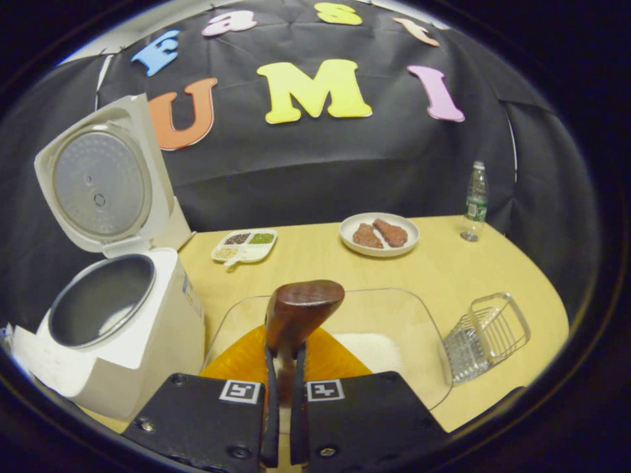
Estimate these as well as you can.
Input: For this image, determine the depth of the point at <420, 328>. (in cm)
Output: Somewhere near 25.5 cm.
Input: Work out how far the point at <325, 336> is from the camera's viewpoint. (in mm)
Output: Roughly 118 mm from the viewpoint.
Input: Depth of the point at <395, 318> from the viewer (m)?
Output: The camera is 0.283 m from the point at <395, 318>.
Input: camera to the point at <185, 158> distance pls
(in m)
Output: Around 0.591 m.
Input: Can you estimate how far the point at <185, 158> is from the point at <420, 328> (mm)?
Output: Estimated: 830 mm.
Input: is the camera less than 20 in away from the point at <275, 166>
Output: No.
